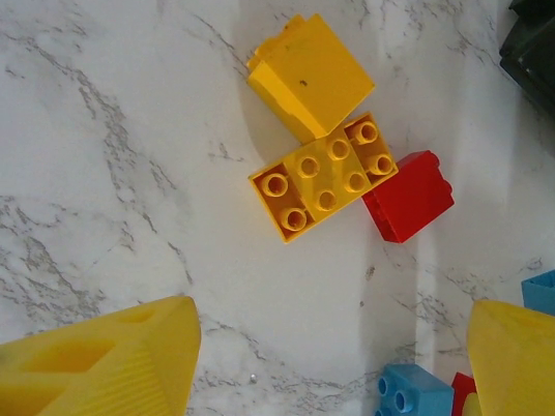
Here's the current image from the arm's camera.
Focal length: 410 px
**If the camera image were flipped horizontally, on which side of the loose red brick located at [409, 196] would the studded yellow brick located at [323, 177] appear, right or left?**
Right.

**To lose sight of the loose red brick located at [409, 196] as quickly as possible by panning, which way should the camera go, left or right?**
Left.

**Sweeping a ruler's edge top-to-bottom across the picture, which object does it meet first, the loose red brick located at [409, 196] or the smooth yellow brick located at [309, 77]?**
The smooth yellow brick.

